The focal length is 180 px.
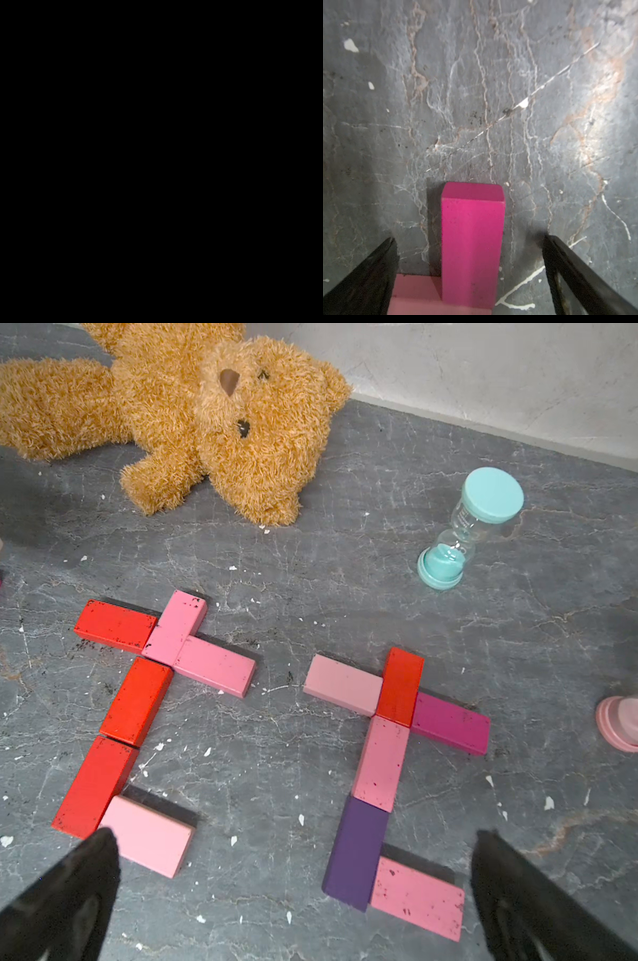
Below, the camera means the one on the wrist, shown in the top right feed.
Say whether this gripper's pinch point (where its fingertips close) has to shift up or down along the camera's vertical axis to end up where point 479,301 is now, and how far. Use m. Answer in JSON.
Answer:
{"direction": "down", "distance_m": 0.024}

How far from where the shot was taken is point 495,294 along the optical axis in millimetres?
93

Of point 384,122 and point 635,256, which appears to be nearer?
point 384,122

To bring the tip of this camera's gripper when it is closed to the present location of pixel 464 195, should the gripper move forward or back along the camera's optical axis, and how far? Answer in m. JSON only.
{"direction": "back", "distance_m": 0.019}

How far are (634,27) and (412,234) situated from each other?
0.136 m

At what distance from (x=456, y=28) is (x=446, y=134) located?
0.041m

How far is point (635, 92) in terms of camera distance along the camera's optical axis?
77 millimetres

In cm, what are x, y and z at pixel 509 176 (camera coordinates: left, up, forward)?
(-1.4, -0.9, 8.8)

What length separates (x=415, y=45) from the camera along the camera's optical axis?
70 millimetres

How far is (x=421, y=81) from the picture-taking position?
2.93 inches

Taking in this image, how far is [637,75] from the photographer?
0.246 feet

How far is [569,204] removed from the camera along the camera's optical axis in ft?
0.306

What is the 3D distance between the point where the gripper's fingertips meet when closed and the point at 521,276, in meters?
0.036

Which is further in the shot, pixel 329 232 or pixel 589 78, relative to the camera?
pixel 329 232

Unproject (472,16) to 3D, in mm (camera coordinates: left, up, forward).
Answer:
(3, 52, 67)

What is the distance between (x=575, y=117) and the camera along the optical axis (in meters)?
0.080

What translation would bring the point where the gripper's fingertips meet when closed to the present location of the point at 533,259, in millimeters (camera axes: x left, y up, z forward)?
(-35, -8, 8)

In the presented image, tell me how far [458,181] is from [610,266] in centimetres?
9.8

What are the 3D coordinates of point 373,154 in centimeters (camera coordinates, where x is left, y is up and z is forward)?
(5.3, 0.1, 8.4)

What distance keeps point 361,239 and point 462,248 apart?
0.062 m

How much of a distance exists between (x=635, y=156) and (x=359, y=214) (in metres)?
0.143

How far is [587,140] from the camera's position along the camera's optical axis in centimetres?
8.3

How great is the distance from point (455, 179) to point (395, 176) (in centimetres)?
3.0

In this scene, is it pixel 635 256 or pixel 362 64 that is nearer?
pixel 362 64

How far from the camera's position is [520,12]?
67mm
